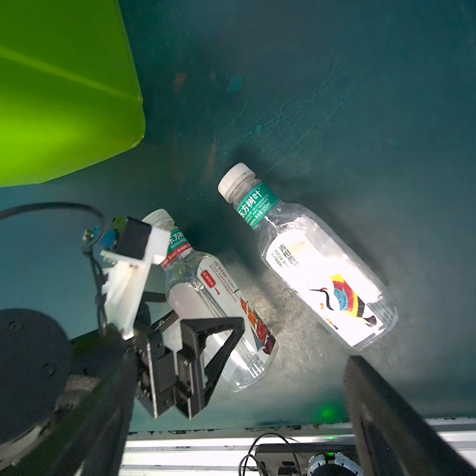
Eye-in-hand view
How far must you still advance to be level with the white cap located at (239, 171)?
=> about 20.3 centimeters
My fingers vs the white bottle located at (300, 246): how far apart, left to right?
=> right by 6.5 centimeters
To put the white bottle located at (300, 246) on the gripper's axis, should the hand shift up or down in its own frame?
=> down
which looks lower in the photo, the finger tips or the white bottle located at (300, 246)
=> the finger tips
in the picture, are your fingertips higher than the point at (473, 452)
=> yes
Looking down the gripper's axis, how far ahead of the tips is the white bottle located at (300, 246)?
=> about 15.2 centimeters
